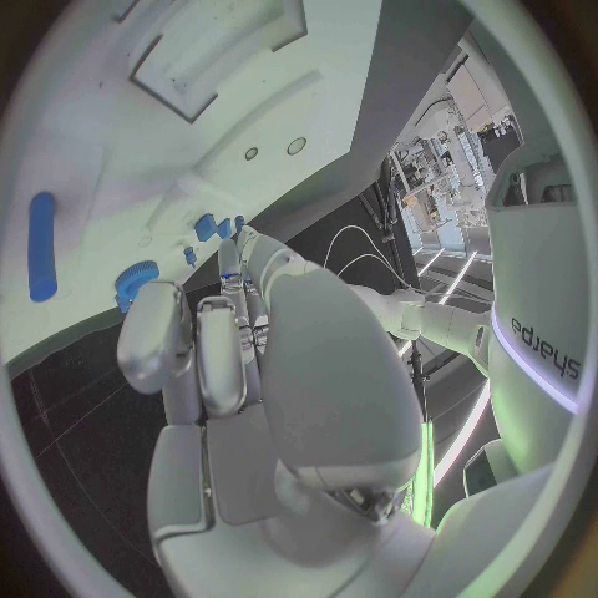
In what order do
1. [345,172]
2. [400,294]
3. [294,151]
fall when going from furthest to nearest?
[400,294] → [345,172] → [294,151]

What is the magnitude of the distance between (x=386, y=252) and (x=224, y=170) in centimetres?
68.5

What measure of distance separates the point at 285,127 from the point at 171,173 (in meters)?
0.095

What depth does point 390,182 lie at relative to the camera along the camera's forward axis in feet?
1.732

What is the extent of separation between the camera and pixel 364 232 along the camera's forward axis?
627 millimetres

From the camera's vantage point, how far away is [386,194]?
0.563 m

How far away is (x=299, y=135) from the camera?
0.430 ft

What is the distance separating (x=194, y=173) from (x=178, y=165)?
0.018 metres

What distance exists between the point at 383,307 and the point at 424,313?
0.141 m

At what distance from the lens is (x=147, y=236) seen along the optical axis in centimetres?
12.4

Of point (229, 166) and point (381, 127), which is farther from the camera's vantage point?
point (381, 127)

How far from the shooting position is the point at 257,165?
0.463ft

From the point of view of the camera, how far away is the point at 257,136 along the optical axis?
107 millimetres

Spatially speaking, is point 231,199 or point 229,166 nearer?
point 229,166

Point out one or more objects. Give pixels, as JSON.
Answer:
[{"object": "blue cylinder", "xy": [40, 244]}, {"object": "blue gear", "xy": [133, 278]}]

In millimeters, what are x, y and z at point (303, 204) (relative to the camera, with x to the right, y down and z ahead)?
(24, -176, 371)

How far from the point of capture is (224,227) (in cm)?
19.8

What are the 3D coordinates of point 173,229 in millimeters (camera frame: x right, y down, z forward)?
(-127, -59, 147)
